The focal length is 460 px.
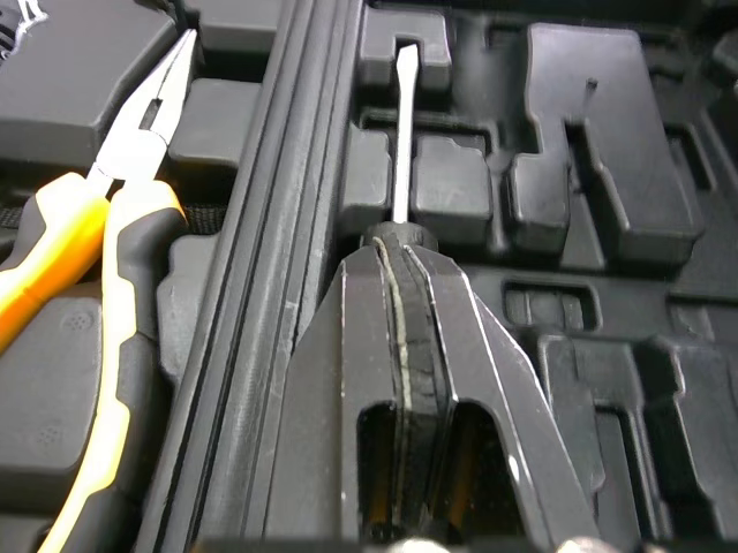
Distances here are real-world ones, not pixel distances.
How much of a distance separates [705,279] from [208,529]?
0.13 meters

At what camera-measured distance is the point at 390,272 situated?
7.4 centimetres

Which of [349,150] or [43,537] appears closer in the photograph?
[43,537]

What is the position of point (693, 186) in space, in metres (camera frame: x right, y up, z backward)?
(0.095, 0.025, -0.129)

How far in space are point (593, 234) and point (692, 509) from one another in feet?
0.22

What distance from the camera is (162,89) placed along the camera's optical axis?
137mm

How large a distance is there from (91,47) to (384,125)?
98 millimetres

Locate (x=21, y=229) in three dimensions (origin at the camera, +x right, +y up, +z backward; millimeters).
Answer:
(-84, 11, -108)

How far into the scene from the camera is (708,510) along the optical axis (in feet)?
0.28

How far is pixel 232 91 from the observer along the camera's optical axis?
135 mm

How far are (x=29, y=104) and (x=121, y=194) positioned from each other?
5.1 cm

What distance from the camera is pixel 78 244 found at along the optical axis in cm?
10.8

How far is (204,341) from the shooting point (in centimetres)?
9.3

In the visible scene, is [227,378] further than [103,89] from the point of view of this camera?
No

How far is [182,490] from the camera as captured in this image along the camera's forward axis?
0.261ft

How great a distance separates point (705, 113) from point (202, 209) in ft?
0.54

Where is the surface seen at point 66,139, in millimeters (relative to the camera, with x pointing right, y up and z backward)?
(-85, 38, -126)

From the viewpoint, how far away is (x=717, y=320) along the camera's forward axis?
11.2cm

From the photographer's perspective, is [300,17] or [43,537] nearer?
[43,537]

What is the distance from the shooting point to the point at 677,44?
0.559 ft

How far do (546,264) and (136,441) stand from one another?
10.3cm
